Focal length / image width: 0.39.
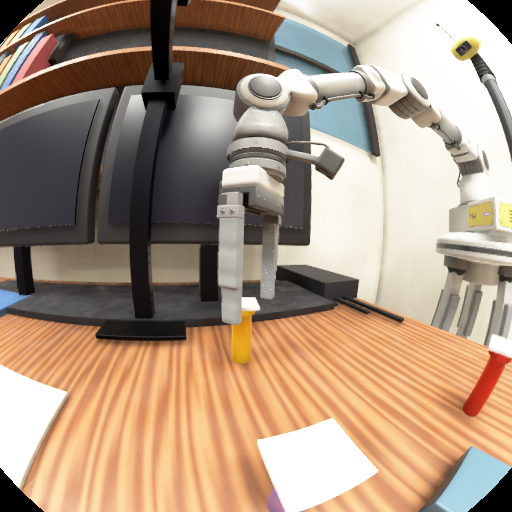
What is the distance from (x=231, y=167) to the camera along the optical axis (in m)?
0.194

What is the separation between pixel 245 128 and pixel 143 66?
2.392 ft

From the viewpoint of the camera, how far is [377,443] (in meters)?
0.086

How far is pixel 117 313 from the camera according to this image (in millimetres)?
278

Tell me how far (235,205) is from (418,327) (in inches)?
15.15

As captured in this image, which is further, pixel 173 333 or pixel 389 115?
pixel 389 115

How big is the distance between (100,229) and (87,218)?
4.0 centimetres

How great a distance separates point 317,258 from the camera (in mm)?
937

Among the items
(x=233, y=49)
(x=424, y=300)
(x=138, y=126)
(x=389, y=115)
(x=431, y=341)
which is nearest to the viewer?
(x=431, y=341)

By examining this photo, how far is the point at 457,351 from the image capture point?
16.8 cm

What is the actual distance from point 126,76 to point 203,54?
1.070 ft

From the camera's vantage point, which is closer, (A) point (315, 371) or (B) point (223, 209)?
(B) point (223, 209)

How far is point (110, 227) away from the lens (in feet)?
0.995

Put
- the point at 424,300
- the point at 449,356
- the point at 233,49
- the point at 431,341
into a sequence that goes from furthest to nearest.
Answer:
the point at 424,300, the point at 233,49, the point at 431,341, the point at 449,356

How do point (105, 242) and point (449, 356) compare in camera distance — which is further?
point (105, 242)

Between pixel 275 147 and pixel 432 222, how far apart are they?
109.3cm

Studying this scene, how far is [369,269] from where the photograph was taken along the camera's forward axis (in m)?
1.089

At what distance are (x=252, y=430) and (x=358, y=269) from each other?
1108 mm

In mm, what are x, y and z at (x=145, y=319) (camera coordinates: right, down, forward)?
(-177, 102, 275)

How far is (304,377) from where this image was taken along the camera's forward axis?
18.9cm

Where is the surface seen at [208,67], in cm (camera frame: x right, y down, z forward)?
(-17.4, -69.2, 48.8)

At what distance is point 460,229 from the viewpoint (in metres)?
0.364

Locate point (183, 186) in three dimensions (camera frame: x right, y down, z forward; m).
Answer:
(-0.134, -0.128, 0.338)
